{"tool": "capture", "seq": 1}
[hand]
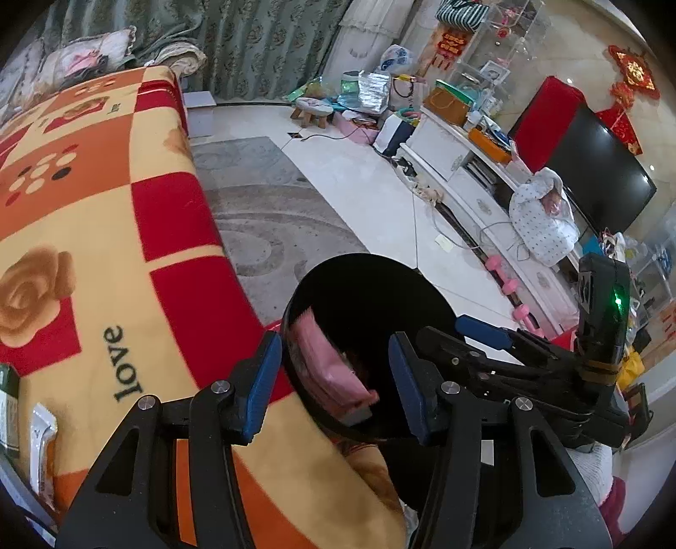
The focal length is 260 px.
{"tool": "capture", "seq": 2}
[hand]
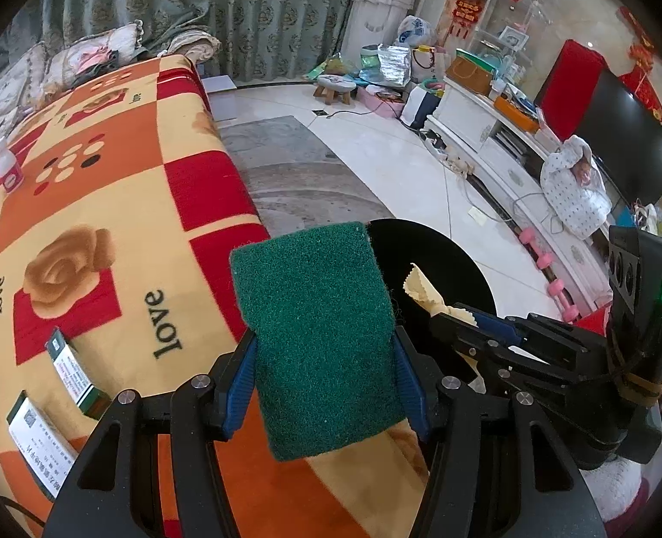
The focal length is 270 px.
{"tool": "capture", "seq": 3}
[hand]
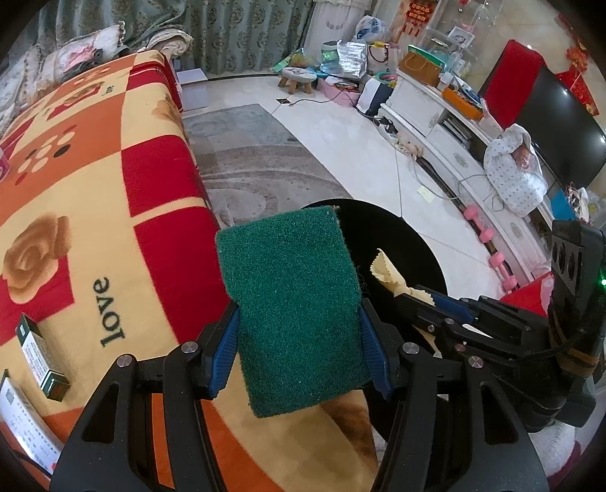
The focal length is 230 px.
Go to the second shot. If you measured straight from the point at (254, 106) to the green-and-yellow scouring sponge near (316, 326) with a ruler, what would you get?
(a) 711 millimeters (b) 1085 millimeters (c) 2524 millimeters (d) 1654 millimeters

d

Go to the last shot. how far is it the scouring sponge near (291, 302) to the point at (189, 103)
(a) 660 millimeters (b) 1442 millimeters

b

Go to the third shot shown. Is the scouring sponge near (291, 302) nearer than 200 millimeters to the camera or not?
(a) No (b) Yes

b

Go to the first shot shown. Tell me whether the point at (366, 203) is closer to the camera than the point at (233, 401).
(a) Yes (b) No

b

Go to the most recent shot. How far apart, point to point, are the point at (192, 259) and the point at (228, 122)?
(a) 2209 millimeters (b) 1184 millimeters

b

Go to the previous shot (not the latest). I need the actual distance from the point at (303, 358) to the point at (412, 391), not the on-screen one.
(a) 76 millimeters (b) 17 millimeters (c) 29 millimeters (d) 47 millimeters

d

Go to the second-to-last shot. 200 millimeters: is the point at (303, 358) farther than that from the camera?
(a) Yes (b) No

b

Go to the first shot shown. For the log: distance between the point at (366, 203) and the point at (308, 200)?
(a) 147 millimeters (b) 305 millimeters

b

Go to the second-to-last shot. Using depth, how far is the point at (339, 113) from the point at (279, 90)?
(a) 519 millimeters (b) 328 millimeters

a

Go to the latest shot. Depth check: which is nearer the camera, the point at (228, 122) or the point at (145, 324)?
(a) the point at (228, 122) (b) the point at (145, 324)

b

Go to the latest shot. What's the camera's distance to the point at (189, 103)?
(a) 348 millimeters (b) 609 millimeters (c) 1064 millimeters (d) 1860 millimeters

c

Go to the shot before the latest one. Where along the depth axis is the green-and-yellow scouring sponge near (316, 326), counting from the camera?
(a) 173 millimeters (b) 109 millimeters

b

